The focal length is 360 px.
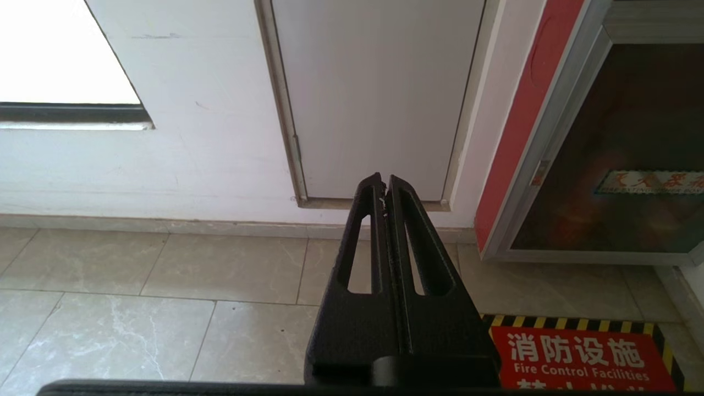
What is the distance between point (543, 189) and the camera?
0.955 metres

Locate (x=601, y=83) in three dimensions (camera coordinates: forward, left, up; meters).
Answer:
(0.724, -0.505, 0.236)

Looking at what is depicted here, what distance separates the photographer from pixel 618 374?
108.0 centimetres

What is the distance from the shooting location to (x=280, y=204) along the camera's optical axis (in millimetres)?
1345

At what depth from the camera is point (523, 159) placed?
888mm

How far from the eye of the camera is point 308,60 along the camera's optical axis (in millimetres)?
947

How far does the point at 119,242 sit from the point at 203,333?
595 millimetres

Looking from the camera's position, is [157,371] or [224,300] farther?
[224,300]

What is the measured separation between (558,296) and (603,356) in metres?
0.217

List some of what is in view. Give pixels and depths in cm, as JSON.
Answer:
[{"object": "red floor sign", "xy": [577, 358], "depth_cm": 111.8}]

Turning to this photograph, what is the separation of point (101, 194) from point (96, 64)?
54.6 centimetres

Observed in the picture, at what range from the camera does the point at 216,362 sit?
45.57 inches

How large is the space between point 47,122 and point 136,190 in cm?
33.2

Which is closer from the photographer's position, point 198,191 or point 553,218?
point 553,218

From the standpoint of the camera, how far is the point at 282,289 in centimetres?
131.9

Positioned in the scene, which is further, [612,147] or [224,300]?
[224,300]

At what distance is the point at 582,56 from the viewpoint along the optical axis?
68.7 centimetres

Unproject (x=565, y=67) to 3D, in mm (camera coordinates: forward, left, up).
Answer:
(708, -421, 262)
